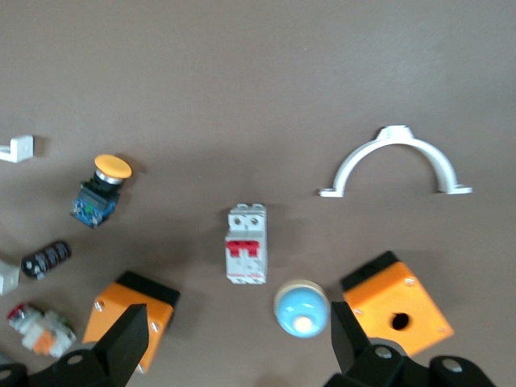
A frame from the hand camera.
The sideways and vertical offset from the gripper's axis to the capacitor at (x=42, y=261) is 23.7 cm left and 3.9 cm down.
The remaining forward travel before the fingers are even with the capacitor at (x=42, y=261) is 19.0 cm.
